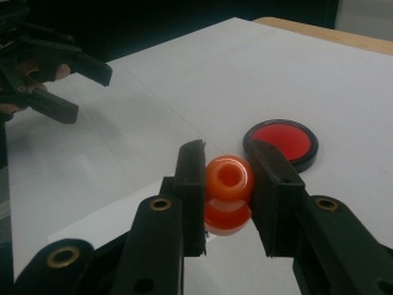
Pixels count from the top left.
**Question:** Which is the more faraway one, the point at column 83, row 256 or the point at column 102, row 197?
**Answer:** The point at column 102, row 197 is more distant.

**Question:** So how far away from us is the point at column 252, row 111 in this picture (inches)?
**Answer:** About 12.5 inches from the camera.

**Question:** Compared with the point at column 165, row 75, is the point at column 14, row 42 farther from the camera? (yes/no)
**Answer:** No

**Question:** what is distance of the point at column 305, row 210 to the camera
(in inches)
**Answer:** Its depth is about 2.8 inches.

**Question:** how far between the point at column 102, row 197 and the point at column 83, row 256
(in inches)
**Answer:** approx 8.0 inches

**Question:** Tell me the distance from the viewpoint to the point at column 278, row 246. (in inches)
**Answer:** Around 3.1 inches.

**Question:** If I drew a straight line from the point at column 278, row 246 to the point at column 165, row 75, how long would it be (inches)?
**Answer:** 15.4 inches

